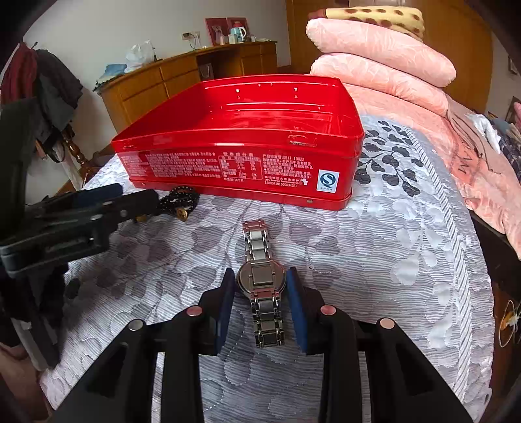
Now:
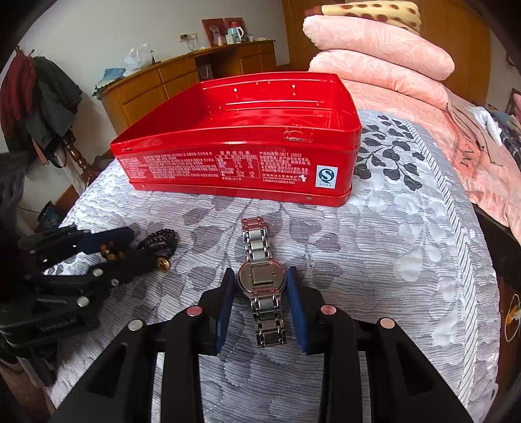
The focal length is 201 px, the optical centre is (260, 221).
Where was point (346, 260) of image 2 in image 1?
[345, 263]
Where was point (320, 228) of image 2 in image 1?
[319, 231]
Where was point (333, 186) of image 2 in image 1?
[333, 190]
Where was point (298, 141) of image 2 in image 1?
[302, 145]
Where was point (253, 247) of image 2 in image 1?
[253, 248]
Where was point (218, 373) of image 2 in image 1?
[218, 372]
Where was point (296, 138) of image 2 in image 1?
[300, 143]
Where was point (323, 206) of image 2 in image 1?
[323, 210]
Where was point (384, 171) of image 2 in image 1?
[383, 176]
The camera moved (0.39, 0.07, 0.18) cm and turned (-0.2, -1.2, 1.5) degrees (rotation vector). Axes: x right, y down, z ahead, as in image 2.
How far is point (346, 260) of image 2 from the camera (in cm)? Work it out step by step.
Same point in image 1: (345, 263)
Lens distortion: too large to triangulate
Estimated depth: about 12.6 cm
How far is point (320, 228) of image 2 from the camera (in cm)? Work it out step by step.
Same point in image 1: (319, 231)
Lens distortion: small
Without the rotation = (319, 231) rotated by (0.2, 1.2, -1.5) degrees = (324, 229)
Parallax in x = 324 - 320 = 4 px, too small to triangulate
Estimated depth: about 14.5 cm
